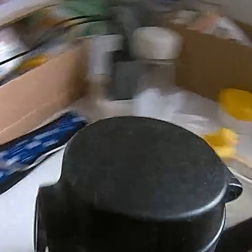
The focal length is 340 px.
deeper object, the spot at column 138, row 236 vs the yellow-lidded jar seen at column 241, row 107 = The yellow-lidded jar seen at column 241, row 107.
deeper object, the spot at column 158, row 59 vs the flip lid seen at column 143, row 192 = The spot at column 158, row 59.
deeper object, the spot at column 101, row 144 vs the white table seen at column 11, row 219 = The white table seen at column 11, row 219.
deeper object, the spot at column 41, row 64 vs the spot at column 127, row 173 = The spot at column 41, row 64.
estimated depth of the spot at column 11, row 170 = 15.4 inches.
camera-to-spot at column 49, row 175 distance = 15.8 inches.
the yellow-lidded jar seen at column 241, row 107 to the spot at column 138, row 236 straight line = 17.7 inches.
